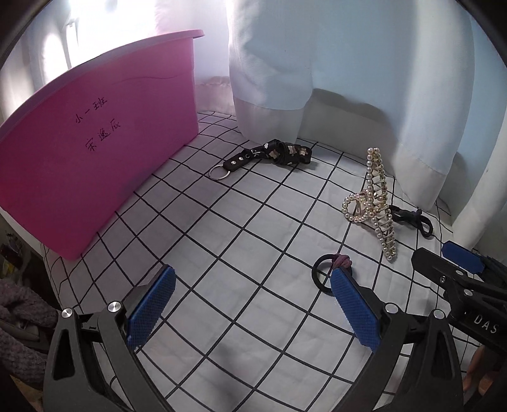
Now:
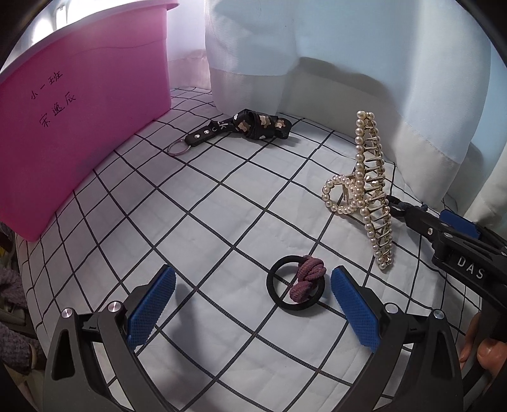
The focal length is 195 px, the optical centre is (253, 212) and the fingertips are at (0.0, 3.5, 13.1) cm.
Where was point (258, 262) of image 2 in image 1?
[304, 261]
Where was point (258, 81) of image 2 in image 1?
[283, 114]
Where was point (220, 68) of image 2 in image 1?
[247, 100]
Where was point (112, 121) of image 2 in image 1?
[152, 147]
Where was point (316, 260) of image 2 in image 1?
[344, 256]
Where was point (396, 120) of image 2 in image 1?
[394, 143]
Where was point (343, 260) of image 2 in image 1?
[361, 255]
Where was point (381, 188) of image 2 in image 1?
[385, 201]
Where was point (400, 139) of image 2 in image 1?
[397, 158]
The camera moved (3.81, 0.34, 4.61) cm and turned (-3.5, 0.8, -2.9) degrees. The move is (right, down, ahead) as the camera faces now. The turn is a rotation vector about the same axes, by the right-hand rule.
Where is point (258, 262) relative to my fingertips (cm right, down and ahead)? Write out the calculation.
In image 1: (304, 261)
Lens distortion: too large to triangulate
Estimated depth ≈ 12.8 cm
Right of the camera = (x − centre x) × depth / focal length = (258 − 253) × 12.8 / 195 = 0.3 cm
Down from the camera = (y − centre y) × depth / focal length = (262 − 212) × 12.8 / 195 = 3.3 cm
From the fingertips = (right, down, depth) − fingertips = (0.3, 3.3, 12.8) − (0.0, 3.5, 13.1) = (0.3, -0.2, -0.3) cm
Between the fingers? yes
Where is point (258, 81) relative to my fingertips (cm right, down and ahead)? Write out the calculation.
In image 1: (283, 114)
Lens distortion: too large to triangulate
Estimated depth ≈ 18.2 cm
Right of the camera ≈ 0.5 cm
Down from the camera ≈ -14.7 cm
From the fingertips = (right, down, depth) − fingertips = (0.5, -14.7, 18.2) − (0.0, 3.5, 13.1) = (0.5, -18.2, 5.1) cm
Between the fingers? no
